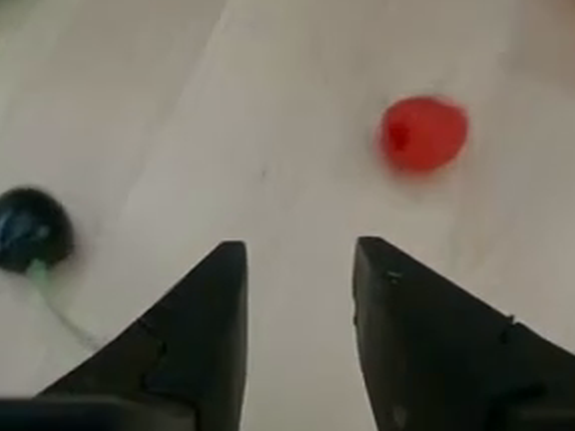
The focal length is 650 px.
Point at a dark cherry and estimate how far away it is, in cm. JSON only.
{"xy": [25, 229], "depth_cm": 17.1}
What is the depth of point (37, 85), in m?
0.207
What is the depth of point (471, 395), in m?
0.063
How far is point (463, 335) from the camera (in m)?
0.073
